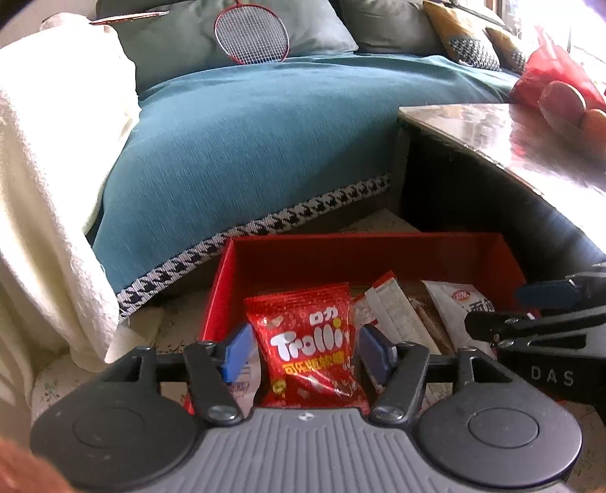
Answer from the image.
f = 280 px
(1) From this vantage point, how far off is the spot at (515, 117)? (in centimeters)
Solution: 31.9
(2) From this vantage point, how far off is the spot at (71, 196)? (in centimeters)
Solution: 15.7
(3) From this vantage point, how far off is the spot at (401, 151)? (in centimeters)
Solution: 30.7
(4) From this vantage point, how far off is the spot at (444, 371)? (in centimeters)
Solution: 8.8
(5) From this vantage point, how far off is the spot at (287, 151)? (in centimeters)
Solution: 24.6
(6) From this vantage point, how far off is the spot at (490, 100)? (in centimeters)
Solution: 38.5
